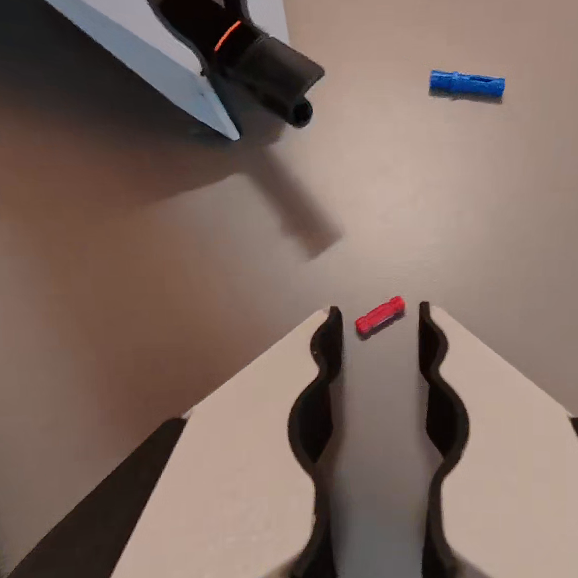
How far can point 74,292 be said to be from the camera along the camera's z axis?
0.177 metres

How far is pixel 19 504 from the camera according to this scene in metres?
0.157

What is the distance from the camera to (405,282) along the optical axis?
160 mm

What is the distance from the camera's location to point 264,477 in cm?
8.0

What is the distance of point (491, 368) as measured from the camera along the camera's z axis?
10.0cm

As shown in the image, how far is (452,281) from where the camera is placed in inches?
6.19
